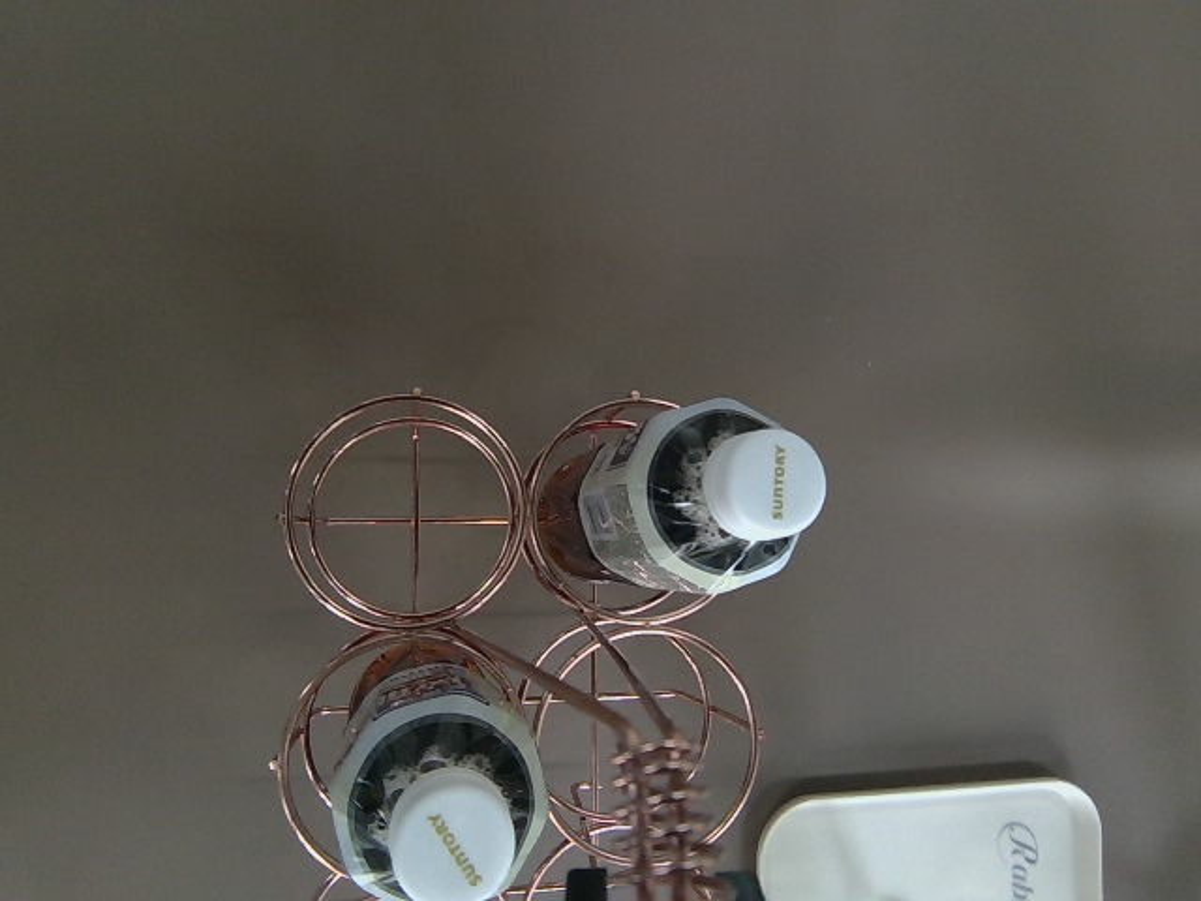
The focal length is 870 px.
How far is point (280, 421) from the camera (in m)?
0.470
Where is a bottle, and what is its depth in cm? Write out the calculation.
Pixel: (695, 502)
Endpoints: (651, 418), (714, 591)
Apparent size = √((714 − 651)² + (591 − 418)²) = 184 px
Physical size ≈ 6.3 cm
Depth = focal length × physical size / apparent size = 870 × 6.3 / 184 = 29.8 cm
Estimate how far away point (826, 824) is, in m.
0.529
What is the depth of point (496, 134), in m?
0.489
